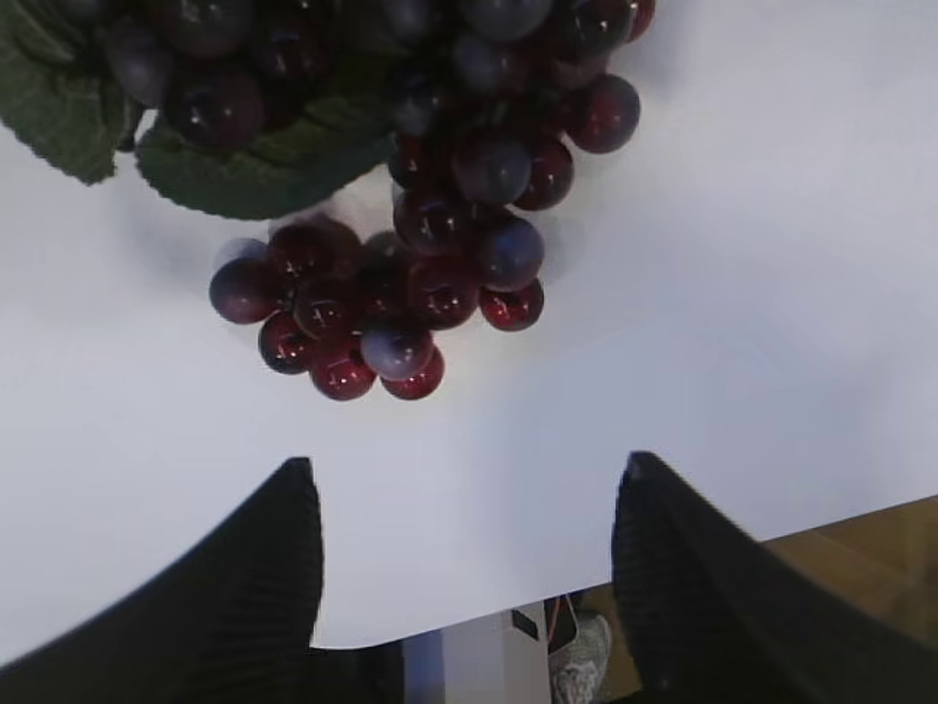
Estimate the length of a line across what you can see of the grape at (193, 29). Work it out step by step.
True size ≈ 1.6 cm
Edge pixels: (159, 29), (249, 29)
Size in pixels = 249 - 159 = 90 px
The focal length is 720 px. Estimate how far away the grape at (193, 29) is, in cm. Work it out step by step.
Depth = focal length × true size / size in pixels = 720 × 1.6 / 90 = 12.8 cm
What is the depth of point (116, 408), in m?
0.23
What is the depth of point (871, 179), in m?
0.22
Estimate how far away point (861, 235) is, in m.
0.22
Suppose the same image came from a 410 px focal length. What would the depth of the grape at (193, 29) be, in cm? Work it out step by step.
Depth = focal length × true size / size in pixels = 410 × 1.6 / 90 = 7.3 cm
